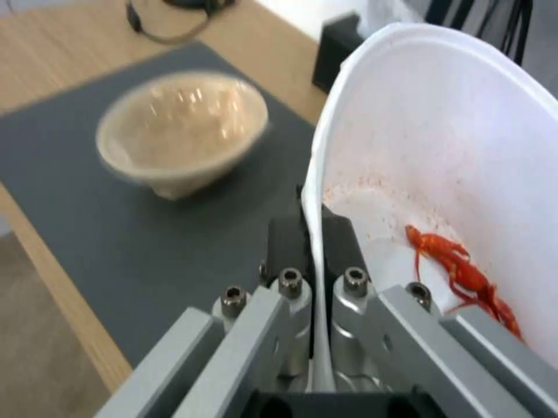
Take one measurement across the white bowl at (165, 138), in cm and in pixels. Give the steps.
Real size ≈ 21.1 cm
Opposite edges: (111, 168), (256, 90)
Apparent size = √((256 − 111)² + (168 − 90)²) = 165 px
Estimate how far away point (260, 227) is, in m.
0.375
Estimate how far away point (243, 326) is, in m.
0.073
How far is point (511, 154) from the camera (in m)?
0.189
